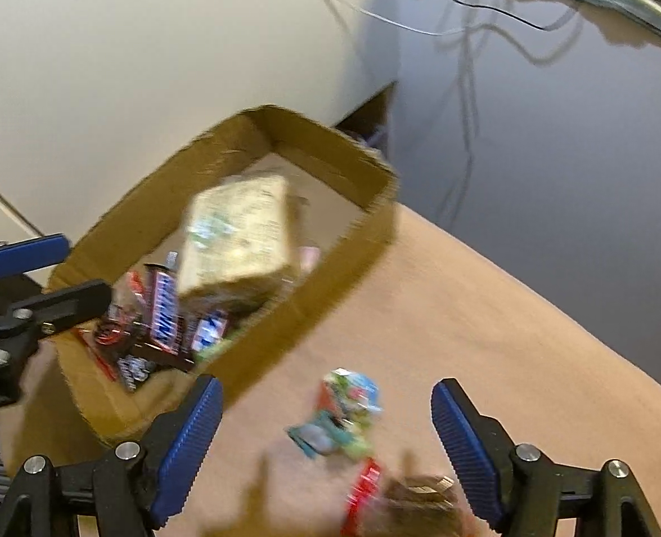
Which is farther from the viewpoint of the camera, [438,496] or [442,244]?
[442,244]

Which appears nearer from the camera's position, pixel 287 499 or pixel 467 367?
pixel 287 499

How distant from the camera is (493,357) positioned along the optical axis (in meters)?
0.210

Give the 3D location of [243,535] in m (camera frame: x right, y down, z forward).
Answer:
(-0.055, 0.169, 0.168)

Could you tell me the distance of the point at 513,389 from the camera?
0.197 m

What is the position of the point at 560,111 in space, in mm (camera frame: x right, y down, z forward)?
(360, -256, 421)

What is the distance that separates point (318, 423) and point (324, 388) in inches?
1.03

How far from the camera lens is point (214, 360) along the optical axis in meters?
0.175

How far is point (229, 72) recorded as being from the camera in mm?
349

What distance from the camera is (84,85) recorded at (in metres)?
0.225

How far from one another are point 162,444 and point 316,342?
164 millimetres

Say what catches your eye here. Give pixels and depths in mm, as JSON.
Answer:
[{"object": "red-edged wrapper", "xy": [401, 505], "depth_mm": 160}, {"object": "colourful packet", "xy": [345, 415], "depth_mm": 187}]

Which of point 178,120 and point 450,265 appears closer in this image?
point 450,265

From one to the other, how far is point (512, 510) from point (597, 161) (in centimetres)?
58.8

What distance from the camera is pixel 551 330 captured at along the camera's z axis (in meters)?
0.213

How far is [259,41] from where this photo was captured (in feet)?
1.150

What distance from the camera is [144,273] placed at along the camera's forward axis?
28.0cm

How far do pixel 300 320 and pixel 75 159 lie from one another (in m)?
0.268
